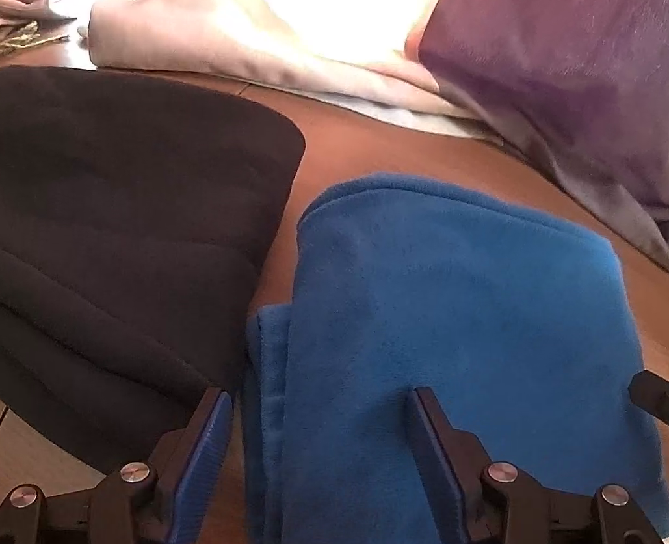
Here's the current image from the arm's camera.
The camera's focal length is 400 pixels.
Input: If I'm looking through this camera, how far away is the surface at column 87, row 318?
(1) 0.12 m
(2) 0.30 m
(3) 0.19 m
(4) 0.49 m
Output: (1) 0.12 m
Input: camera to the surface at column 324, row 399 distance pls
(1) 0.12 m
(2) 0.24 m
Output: (1) 0.12 m
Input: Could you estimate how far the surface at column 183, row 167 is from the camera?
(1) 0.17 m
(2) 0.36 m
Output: (1) 0.17 m
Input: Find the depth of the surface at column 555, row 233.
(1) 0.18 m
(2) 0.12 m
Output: (1) 0.18 m
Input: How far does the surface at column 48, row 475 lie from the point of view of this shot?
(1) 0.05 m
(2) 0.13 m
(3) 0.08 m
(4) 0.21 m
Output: (2) 0.13 m
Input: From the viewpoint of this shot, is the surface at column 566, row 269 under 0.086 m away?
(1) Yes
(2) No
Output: (2) No
